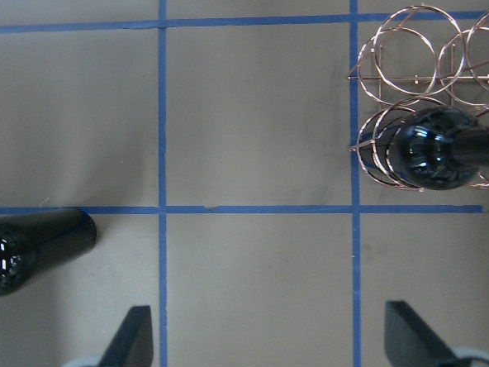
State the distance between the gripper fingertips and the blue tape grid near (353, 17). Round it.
43 cm.
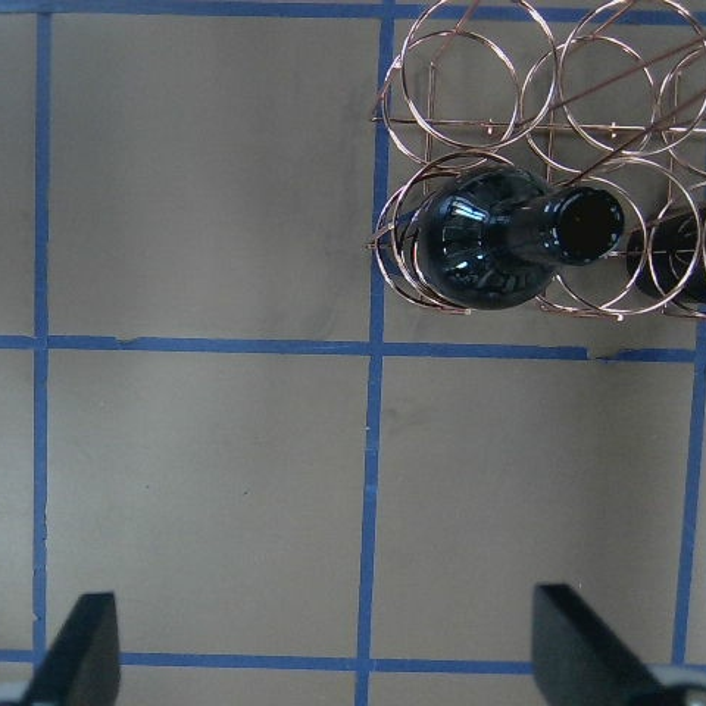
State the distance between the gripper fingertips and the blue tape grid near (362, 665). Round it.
40 cm.
